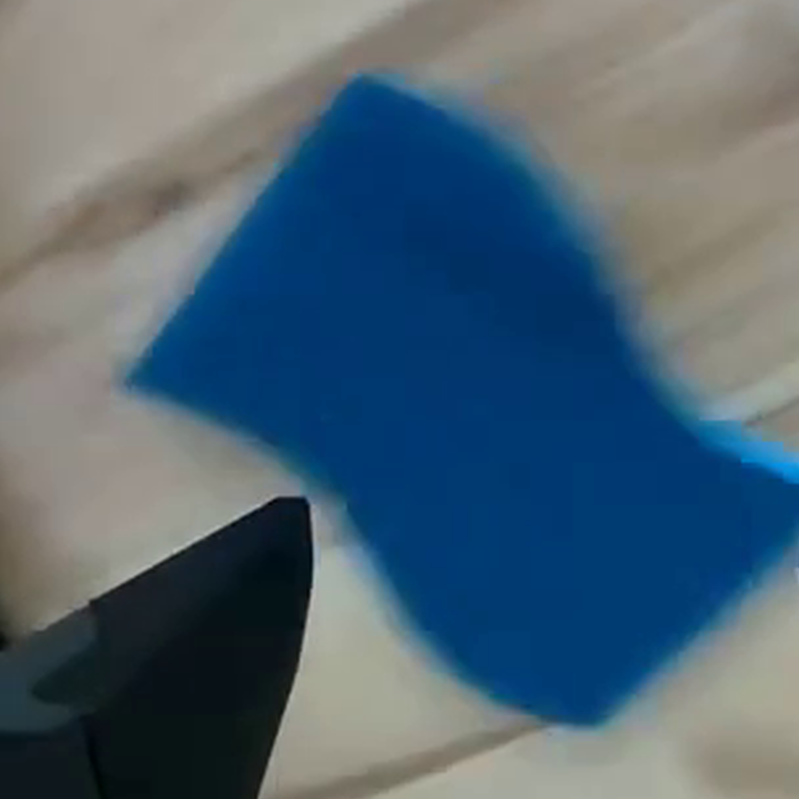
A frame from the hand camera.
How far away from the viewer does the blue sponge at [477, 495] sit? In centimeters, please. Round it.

Approximately 15 centimeters.

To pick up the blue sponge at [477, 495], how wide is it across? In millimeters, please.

That'd be about 67 millimeters.

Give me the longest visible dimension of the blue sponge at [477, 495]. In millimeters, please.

around 117 millimeters

